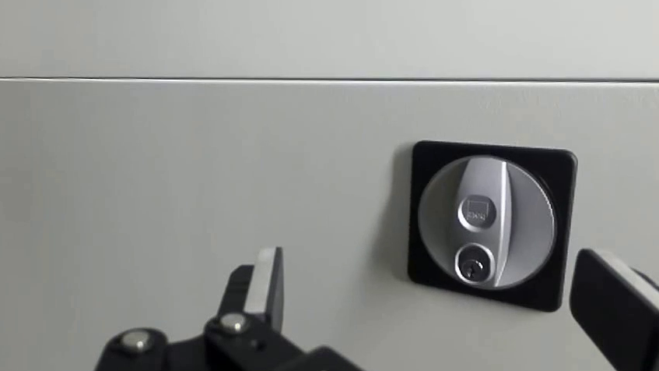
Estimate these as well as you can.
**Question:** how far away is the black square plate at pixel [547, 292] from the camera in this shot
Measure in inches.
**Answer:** 11.3 inches.

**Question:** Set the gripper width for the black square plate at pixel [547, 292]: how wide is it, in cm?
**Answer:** 8.7 centimeters.

